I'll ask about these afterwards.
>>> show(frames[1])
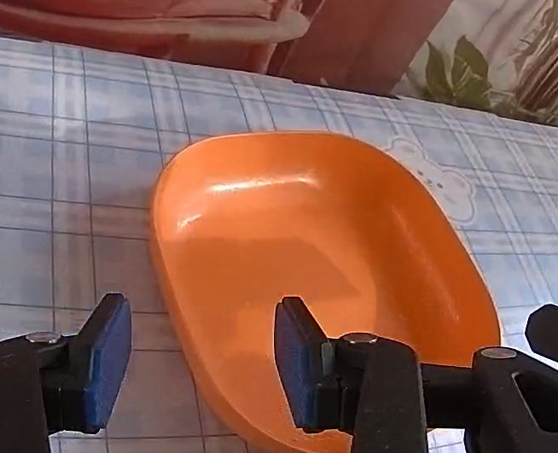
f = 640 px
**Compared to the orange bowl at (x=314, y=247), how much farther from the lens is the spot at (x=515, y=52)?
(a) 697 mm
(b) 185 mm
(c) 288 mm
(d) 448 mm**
(c) 288 mm

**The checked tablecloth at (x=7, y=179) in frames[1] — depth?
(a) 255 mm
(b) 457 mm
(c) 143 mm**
(a) 255 mm

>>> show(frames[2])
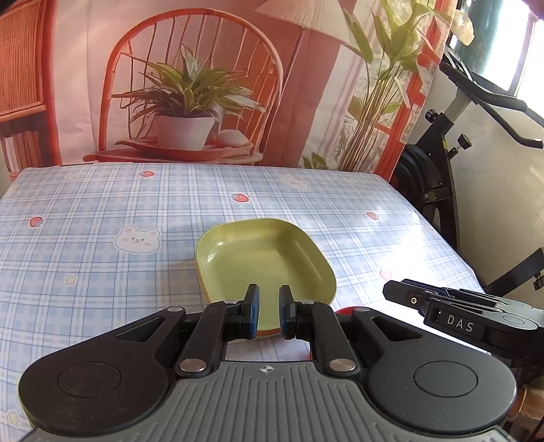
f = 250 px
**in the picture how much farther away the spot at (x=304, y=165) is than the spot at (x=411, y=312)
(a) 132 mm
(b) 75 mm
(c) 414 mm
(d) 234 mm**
(c) 414 mm

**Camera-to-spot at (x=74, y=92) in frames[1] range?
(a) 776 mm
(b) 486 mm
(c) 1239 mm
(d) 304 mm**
(d) 304 mm

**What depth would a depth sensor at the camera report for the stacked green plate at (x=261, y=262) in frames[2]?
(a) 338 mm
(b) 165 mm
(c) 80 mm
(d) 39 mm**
(a) 338 mm

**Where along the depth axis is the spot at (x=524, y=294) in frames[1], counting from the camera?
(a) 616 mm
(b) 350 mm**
(b) 350 mm

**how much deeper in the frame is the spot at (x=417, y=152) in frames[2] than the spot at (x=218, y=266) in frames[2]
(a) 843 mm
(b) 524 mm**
(b) 524 mm

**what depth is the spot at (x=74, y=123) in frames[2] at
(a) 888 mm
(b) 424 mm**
(b) 424 mm

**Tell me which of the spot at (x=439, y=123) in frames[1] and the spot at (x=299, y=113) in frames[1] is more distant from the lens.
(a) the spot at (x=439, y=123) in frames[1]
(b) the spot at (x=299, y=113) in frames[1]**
(a) the spot at (x=439, y=123) in frames[1]

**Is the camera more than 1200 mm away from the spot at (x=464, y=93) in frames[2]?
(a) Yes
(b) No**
(b) No

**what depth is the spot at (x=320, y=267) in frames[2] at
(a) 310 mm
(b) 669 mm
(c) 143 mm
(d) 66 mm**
(a) 310 mm

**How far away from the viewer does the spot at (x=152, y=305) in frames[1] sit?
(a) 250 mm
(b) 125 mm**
(a) 250 mm

